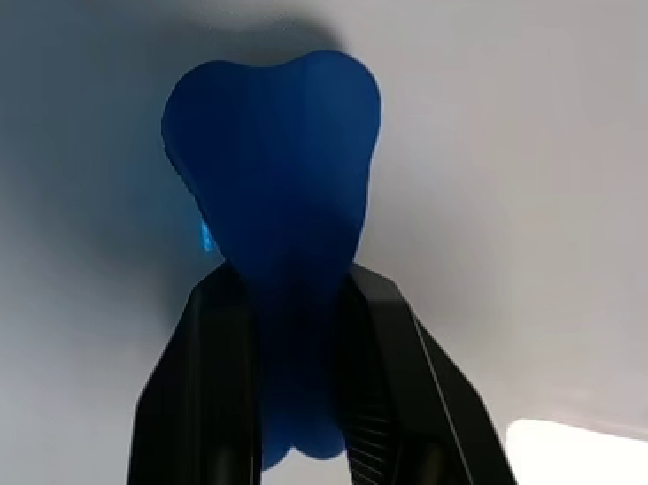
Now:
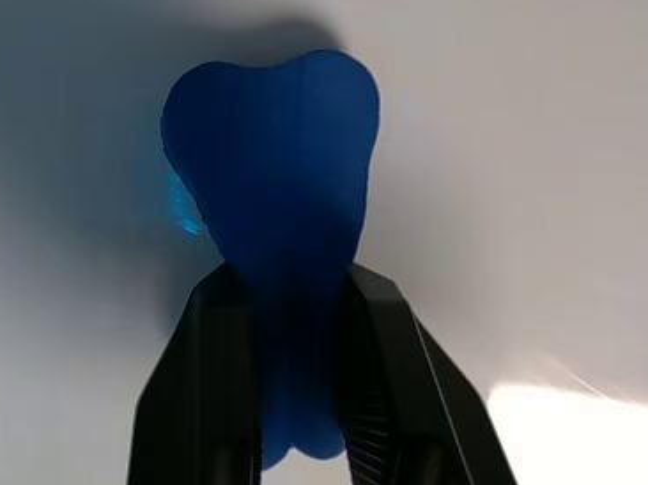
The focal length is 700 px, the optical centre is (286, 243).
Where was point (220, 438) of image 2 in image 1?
on the gripper
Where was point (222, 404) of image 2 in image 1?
on the gripper
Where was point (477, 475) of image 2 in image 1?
on the gripper
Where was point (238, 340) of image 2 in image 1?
on the gripper
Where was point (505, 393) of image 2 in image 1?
hidden
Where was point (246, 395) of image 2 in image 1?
on the gripper
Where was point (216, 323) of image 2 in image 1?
on the gripper
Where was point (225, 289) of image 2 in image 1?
on the gripper
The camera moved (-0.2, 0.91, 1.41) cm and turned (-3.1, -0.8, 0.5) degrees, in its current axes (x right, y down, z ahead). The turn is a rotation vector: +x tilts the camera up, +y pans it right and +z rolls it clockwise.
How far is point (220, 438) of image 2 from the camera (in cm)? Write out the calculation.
In image 1: it moves with the camera, so can't triangulate
Depth: about 8.5 cm
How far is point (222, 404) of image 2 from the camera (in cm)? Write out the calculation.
In image 1: it moves with the camera, so can't triangulate
Depth: about 9.0 cm
